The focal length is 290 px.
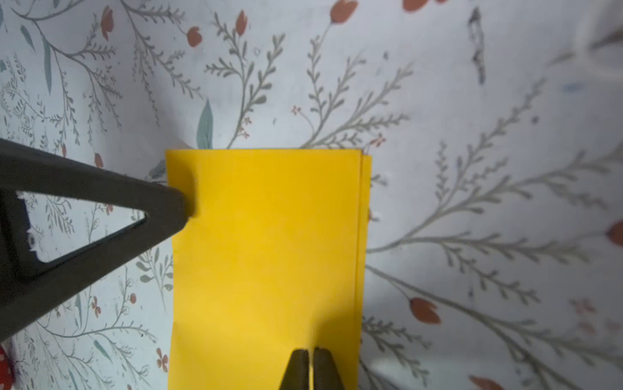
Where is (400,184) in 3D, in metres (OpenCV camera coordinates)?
(0.024, -0.003, 0.078)

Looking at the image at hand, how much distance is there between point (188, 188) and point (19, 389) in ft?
1.437

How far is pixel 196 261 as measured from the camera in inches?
5.06

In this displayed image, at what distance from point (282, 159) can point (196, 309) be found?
81 millimetres

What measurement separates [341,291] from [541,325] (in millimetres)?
50

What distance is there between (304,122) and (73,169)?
0.082 metres

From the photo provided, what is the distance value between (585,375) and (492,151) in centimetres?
4.8

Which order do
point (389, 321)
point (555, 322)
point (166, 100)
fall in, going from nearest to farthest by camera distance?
point (555, 322) < point (389, 321) < point (166, 100)

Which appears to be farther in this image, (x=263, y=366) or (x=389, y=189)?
(x=263, y=366)

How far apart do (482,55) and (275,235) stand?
77mm

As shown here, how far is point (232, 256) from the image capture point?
11.6 centimetres

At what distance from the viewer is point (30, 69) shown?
0.775ft

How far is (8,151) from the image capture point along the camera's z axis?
0.305 ft

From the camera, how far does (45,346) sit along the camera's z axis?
0.906 feet

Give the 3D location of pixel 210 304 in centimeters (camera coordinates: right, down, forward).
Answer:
(-4.5, 4.5, 12.5)

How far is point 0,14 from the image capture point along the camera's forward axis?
10.63 inches

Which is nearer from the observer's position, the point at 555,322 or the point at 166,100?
the point at 555,322

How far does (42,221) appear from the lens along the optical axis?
0.250m

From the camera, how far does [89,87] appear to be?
179 mm

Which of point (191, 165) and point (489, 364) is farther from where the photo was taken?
point (191, 165)

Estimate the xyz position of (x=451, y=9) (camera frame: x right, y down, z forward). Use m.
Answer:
(0.033, -0.041, 0.069)

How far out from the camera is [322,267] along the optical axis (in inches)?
3.65

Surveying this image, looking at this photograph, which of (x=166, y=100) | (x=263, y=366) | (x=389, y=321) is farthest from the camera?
(x=166, y=100)
